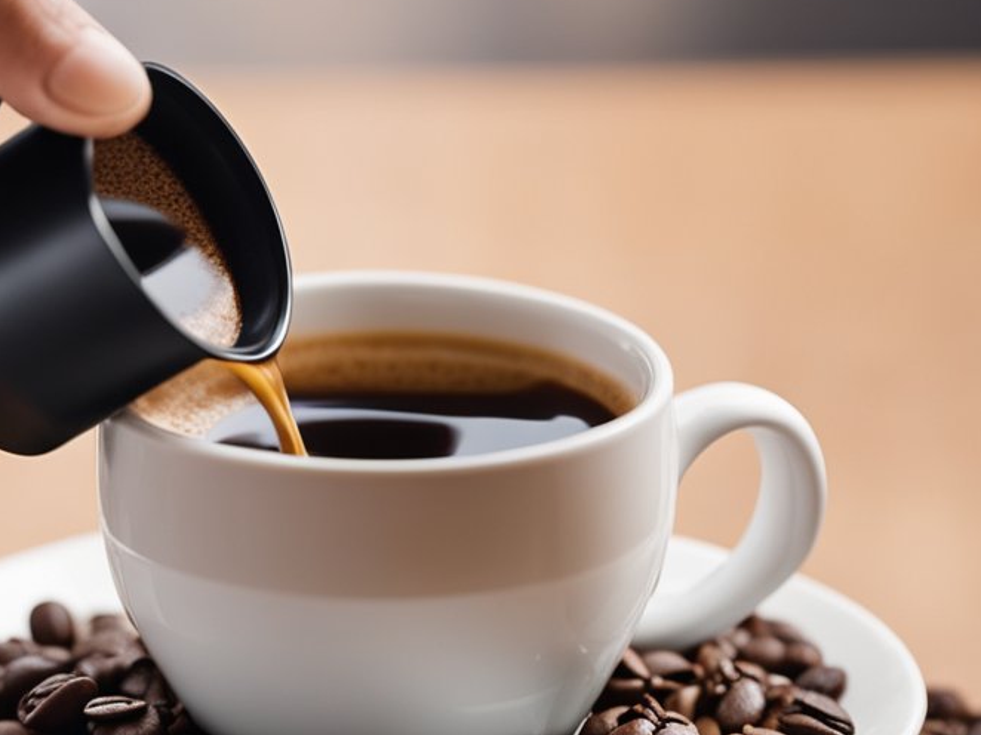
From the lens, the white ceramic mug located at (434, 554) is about 41.7 centimetres away.
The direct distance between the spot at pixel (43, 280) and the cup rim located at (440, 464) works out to 5.8 centimetres.
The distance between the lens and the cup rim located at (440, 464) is 41.4 centimetres.
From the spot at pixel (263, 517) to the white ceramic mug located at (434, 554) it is 2.4 centimetres.
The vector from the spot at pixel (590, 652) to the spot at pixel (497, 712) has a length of 1.6 centimetres.
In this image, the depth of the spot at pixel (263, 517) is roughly 41.9 centimetres.
